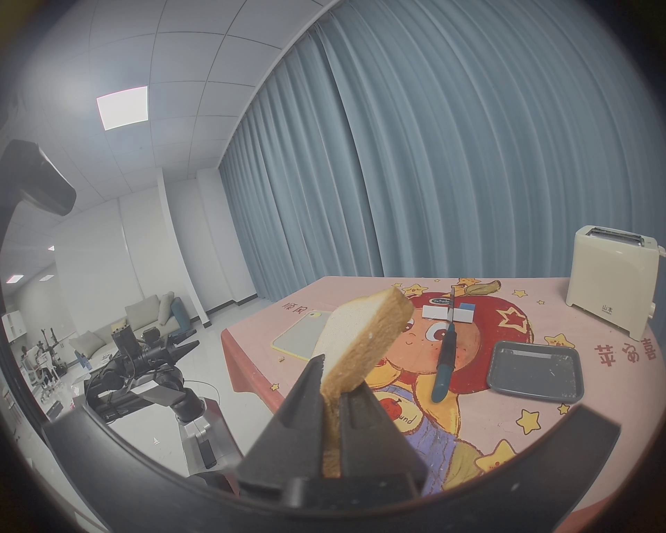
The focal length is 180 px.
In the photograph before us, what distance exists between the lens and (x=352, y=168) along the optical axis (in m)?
1.129

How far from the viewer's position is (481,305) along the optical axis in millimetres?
350

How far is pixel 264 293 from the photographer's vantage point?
330.2cm

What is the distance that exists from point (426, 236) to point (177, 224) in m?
4.126

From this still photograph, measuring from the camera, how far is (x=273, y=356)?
39.9 centimetres

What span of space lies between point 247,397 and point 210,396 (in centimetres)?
39.6

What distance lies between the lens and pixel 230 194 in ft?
9.962

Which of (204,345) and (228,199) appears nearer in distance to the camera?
(204,345)

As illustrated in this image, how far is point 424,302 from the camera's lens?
0.456m

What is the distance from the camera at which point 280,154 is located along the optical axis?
161.7 cm

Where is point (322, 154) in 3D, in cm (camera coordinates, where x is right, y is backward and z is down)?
(-8.4, -128.8, -88.6)

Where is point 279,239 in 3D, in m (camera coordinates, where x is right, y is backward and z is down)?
(-0.679, -2.208, -0.346)

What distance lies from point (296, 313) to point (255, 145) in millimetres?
2319

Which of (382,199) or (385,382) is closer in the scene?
(385,382)

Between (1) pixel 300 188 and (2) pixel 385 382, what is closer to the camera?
(2) pixel 385 382

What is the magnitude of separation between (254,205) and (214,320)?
224.2 cm

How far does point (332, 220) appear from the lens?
147.2 cm

